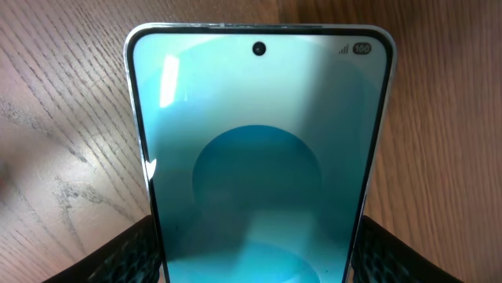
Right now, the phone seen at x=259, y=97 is 5 cm from the gripper tips.
